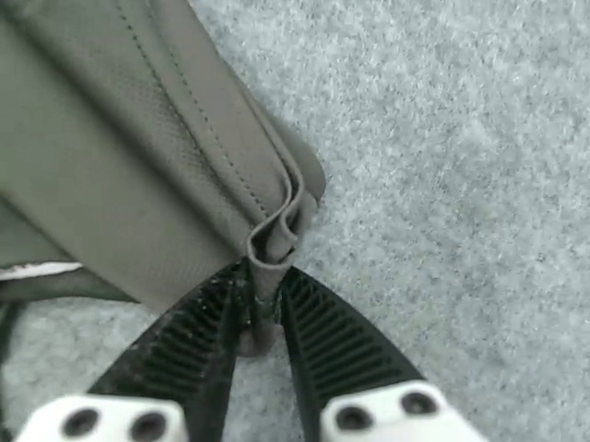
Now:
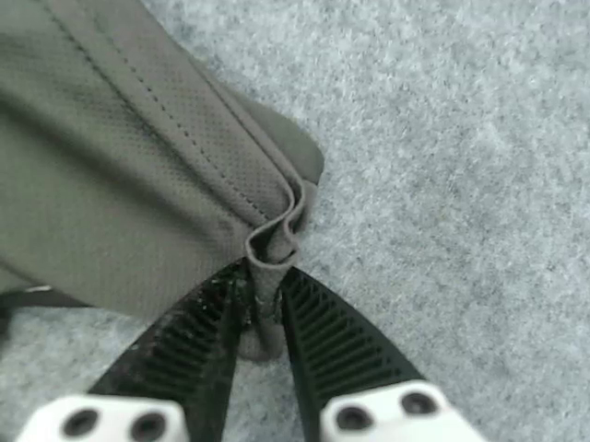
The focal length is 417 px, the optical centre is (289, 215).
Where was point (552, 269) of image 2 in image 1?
[542, 260]
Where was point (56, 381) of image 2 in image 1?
[64, 378]
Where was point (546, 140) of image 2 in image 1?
[532, 135]
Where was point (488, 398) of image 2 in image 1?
[483, 387]
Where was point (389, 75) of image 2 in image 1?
[375, 77]
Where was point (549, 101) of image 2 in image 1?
[534, 97]
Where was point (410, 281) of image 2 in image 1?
[403, 275]
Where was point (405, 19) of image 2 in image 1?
[389, 23]
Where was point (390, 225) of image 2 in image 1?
[381, 221]
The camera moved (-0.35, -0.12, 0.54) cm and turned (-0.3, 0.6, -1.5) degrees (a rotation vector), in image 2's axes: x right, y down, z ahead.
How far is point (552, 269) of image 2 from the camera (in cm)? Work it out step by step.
Same point in image 1: (542, 260)
Lens distortion: small
With the camera's turn undone = (542, 260) rotated by (0.3, -0.6, 1.5) degrees = (535, 264)
Shift in x = 535 - 552 = -17 px
Pixels from centre = 535 - 289 = 246 px
Depth = (focal length * move right - pixels from centre * move ahead) / shift = (417 * (-0.35) - 246 * 0.54) / (-17) = (-145.95 - 132.84) / (-17) = -278.79 / (-17) = 16.4 cm
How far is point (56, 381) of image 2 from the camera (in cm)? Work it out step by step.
Same point in image 1: (64, 378)
Lens distortion: small
With the camera's turn undone = (64, 378) rotated by (0.3, -0.6, 1.5) degrees = (55, 370)
Shift in y = 370 - 381 = -11 px
Pixels from centre = 370 - 215 = 155 px
Depth = (focal length * move down - pixels from centre * move ahead) / shift = (417 * (-0.12) - 155 * 0.54) / (-11) = (-50.04 - 83.7) / (-11) = -133.74 / (-11) = 12.2 cm
